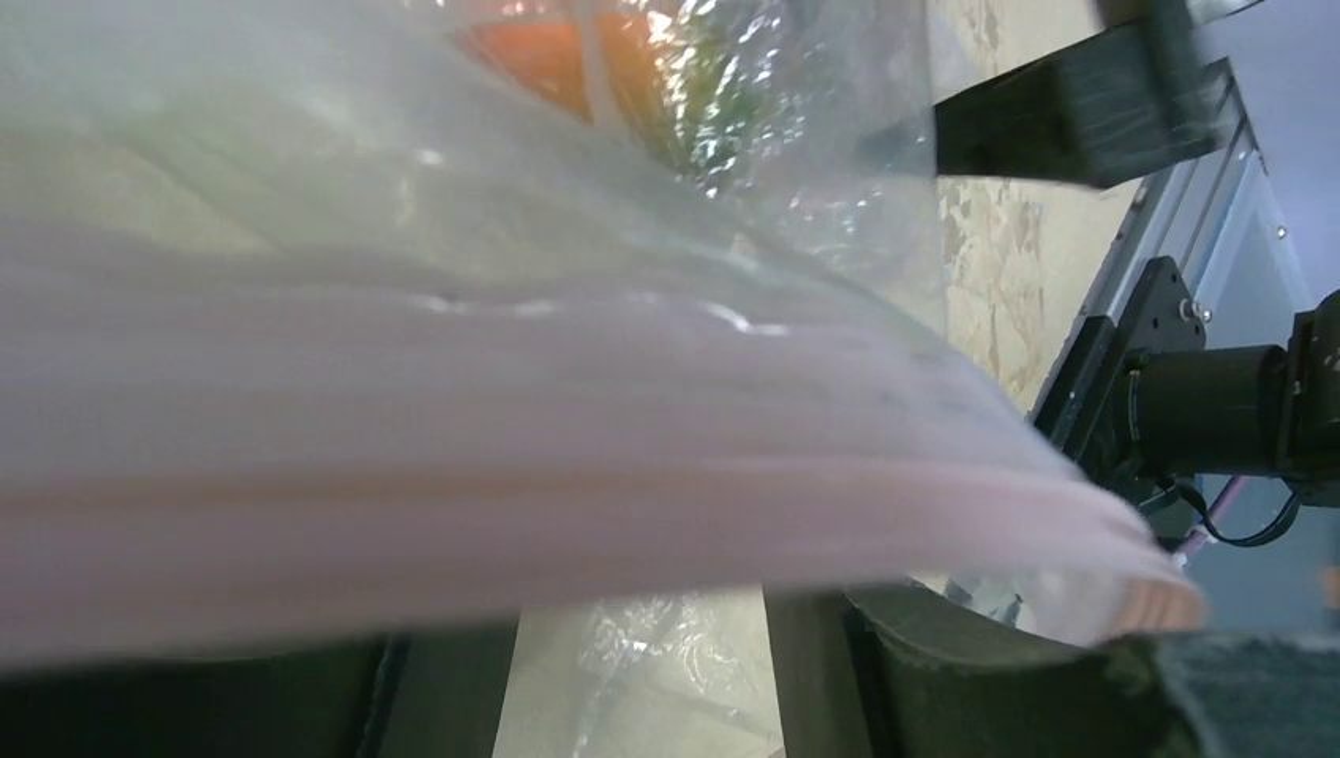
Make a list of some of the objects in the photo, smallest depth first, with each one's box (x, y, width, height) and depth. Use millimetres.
clear plastic bag: [0, 0, 1176, 758]; 155 mm
orange object: [461, 14, 204, 112]; 184 mm

